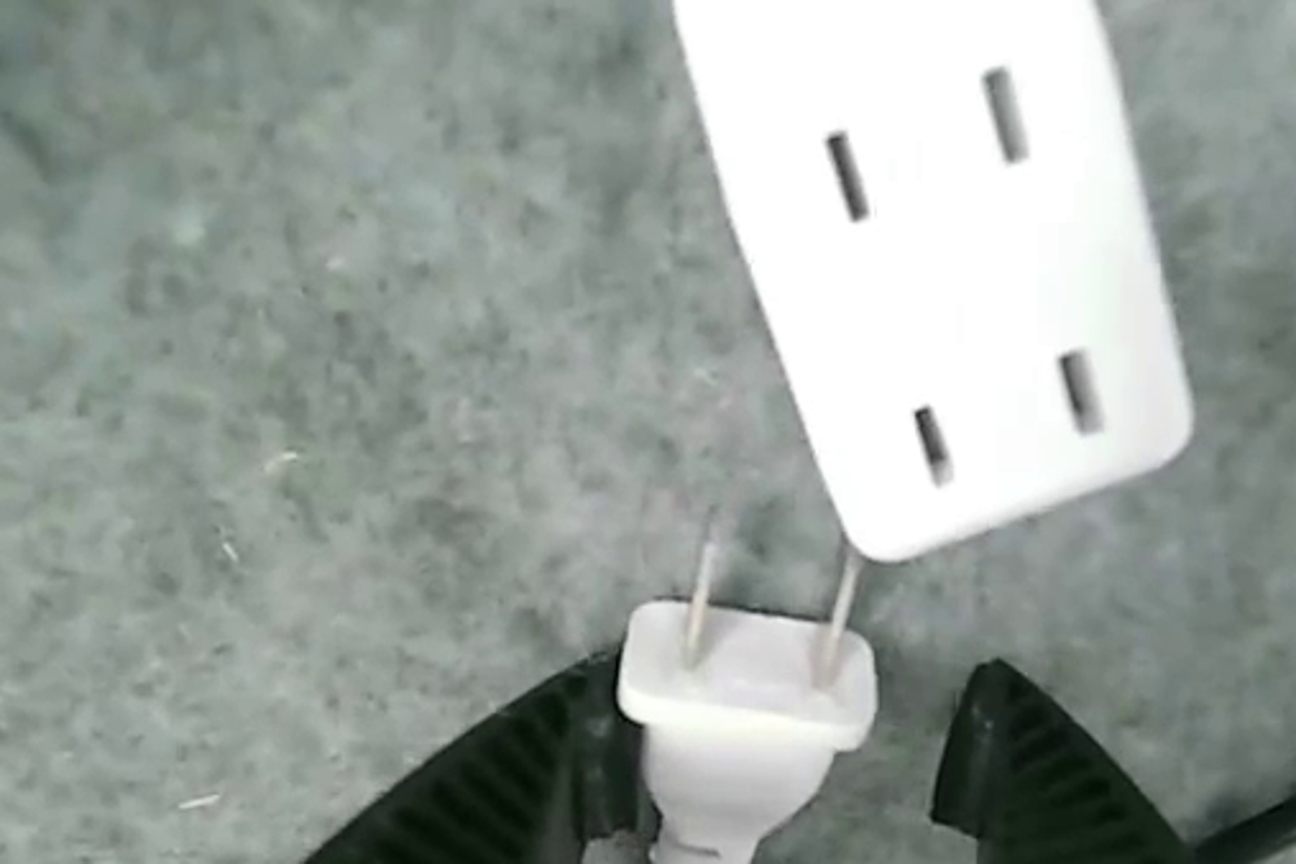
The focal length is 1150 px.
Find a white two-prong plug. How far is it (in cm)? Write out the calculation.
Position in the image: (747, 678)
Edges: (646, 747), (871, 716)
Apparent size = √((871 − 646)² + (747 − 716)²) = 227 px
Real size ≈ 2.2 cm
Depth = focal length × real size / apparent size = 1150 × 2.2 / 227 = 11.1 cm
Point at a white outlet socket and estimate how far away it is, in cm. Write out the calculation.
Position in the image: (929, 213)
Edges: (743, 251), (1132, 141)
Apparent size = √((1132 − 743)² + (251 − 141)²) = 404 px
Real size ≈ 3.0 cm
Depth = focal length × real size / apparent size = 1150 × 3.0 / 404 = 8.5 cm
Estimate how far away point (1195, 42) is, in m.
0.101
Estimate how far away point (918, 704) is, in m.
0.124
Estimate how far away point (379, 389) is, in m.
0.108
